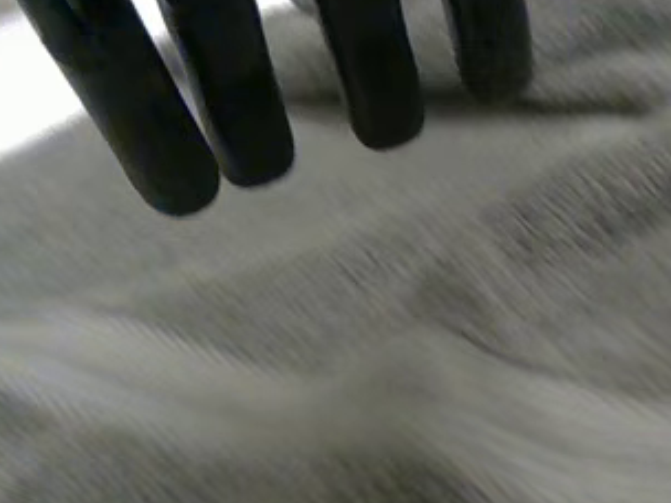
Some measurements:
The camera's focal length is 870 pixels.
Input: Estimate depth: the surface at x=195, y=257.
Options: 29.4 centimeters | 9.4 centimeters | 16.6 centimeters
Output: 29.4 centimeters
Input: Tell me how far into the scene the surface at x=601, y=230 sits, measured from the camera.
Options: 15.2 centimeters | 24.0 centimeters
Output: 24.0 centimeters
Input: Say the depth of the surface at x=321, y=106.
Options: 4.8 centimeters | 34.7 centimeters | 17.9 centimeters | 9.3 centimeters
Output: 34.7 centimeters
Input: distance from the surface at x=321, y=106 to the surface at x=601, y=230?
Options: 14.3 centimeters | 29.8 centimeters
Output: 14.3 centimeters
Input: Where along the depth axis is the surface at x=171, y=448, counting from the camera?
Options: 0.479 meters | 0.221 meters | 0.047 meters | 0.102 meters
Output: 0.221 meters
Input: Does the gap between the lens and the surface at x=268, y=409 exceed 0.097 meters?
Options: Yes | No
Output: Yes
